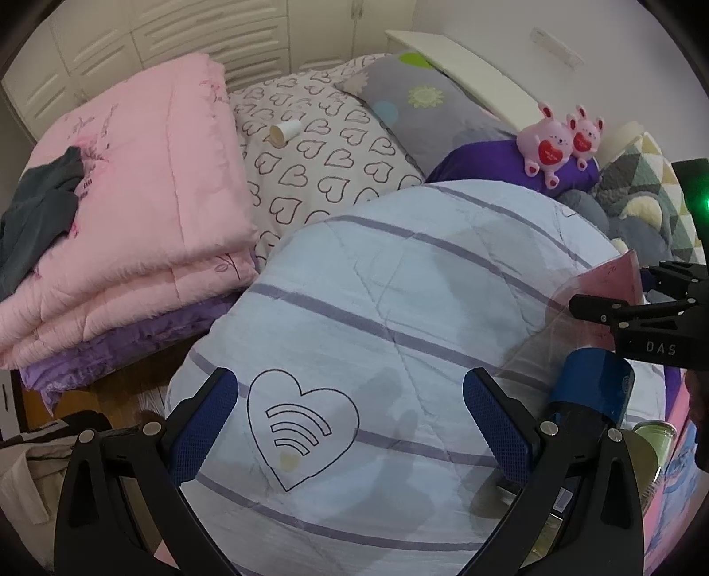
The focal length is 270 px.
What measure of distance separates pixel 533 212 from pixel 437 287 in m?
0.133

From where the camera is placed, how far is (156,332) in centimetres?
49.7

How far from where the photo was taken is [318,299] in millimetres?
157

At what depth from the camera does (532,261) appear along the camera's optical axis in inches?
7.11

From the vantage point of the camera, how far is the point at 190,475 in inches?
2.41

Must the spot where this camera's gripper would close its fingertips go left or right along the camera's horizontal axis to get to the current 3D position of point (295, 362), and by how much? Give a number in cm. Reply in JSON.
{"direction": "left", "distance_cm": 2.9}

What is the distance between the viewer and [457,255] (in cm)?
17.4

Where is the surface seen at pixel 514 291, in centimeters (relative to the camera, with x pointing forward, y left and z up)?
(17.0, -11.9, 0.0)

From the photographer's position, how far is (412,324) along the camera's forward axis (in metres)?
0.157

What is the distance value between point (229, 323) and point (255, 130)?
2.800ft

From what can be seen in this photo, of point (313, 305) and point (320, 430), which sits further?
point (313, 305)

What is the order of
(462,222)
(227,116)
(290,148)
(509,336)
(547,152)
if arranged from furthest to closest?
1. (290,148)
2. (227,116)
3. (547,152)
4. (462,222)
5. (509,336)

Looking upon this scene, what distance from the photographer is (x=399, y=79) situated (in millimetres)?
729

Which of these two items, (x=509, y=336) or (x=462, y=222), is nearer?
(x=509, y=336)

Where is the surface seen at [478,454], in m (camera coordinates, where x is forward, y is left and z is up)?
(0.134, -0.081, -0.102)

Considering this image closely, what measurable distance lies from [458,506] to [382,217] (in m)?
0.201

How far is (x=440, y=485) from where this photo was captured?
4.99 inches

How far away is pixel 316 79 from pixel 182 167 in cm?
80.2

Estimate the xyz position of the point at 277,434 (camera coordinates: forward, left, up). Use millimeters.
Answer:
(131, 39, -78)

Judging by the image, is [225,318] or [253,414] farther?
[225,318]

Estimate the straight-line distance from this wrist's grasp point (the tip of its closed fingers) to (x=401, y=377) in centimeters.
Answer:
3.7

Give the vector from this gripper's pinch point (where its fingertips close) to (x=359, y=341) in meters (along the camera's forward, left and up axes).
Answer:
(0.021, -0.006, 0.007)

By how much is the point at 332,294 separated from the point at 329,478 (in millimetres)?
107

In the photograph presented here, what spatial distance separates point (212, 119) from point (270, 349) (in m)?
0.631

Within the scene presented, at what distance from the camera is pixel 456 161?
439 millimetres

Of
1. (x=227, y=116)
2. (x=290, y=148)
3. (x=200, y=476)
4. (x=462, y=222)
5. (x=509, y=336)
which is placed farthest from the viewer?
(x=290, y=148)

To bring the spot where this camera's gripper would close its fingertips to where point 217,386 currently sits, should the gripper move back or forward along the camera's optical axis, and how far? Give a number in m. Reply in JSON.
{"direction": "back", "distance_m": 0.039}
